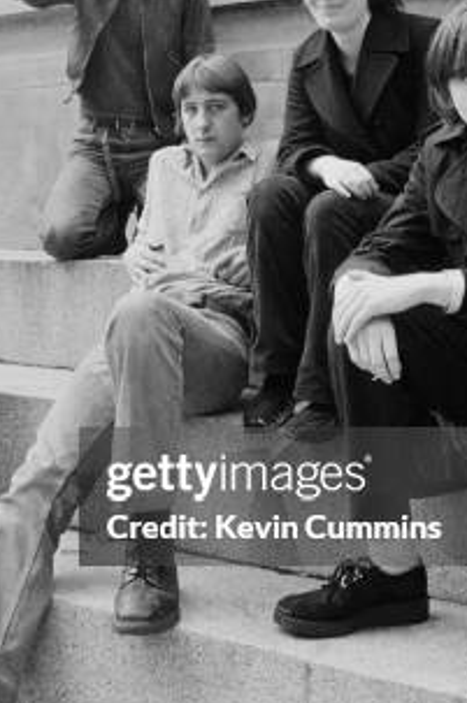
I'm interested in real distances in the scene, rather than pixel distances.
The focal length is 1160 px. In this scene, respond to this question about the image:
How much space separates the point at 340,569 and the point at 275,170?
1251 millimetres

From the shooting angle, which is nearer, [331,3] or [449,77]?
[449,77]

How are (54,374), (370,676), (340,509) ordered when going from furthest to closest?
(54,374), (340,509), (370,676)

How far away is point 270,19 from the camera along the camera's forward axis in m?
5.35

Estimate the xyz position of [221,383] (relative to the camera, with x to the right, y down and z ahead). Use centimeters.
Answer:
(-3, 9, 319)

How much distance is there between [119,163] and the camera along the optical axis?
185 inches

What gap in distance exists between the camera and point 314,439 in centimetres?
288

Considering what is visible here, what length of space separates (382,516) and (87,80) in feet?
9.01

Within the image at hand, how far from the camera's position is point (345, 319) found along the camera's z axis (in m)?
2.46

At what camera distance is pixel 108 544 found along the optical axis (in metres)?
3.19

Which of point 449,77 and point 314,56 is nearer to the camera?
point 449,77

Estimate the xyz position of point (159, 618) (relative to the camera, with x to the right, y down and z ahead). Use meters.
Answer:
(-0.17, 0.62, 2.74)

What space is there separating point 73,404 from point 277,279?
625 millimetres

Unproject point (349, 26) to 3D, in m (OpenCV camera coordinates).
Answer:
(0.33, -0.93, 3.28)

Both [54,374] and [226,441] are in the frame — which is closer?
[226,441]

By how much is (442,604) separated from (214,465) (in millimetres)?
699

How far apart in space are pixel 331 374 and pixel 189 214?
101 cm

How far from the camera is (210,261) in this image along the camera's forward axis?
3433mm

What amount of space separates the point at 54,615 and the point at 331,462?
0.78 meters

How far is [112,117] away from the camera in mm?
4751

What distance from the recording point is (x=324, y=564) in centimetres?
306

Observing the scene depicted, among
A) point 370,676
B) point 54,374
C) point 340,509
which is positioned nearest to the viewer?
point 370,676

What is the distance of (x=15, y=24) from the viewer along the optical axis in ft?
19.0
